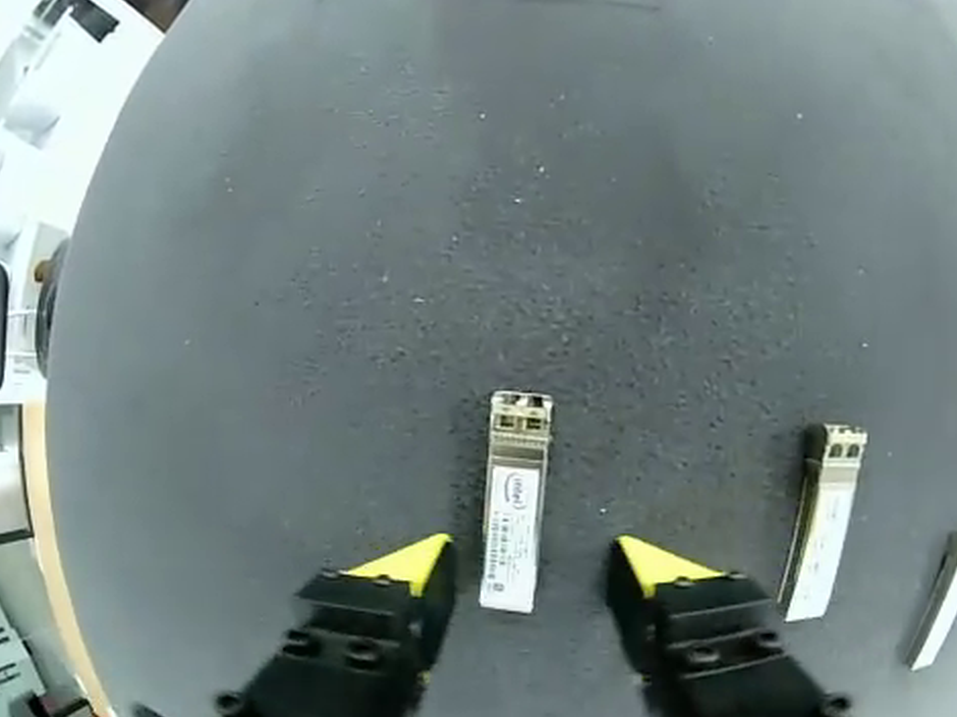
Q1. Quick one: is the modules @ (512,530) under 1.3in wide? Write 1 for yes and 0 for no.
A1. 1

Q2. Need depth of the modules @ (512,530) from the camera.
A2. Approx. 10.1cm.

